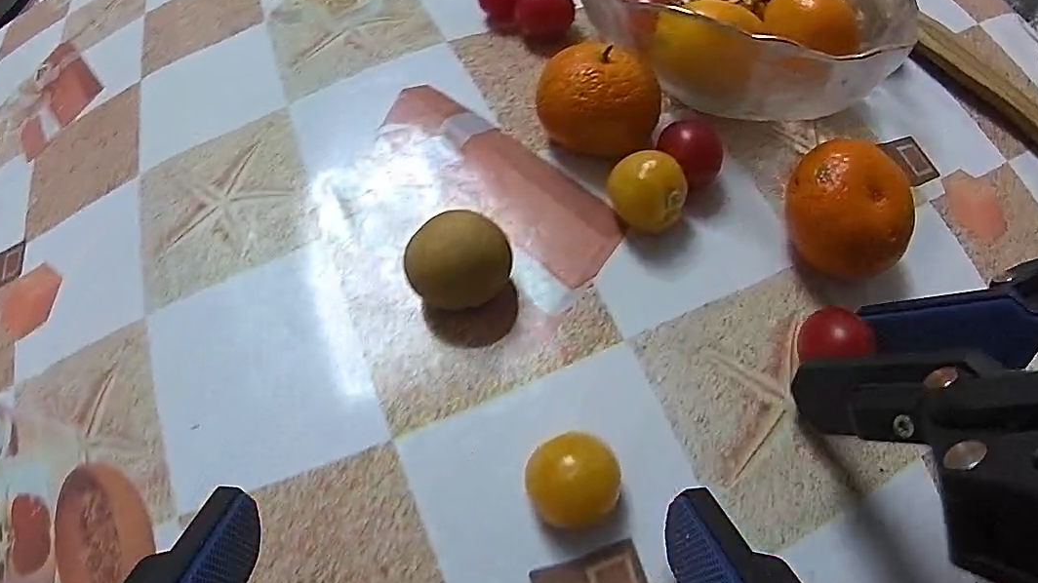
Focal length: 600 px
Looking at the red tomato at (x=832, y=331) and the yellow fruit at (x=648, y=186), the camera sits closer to the red tomato.
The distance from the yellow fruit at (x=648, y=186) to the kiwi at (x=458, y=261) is 0.05 meters.
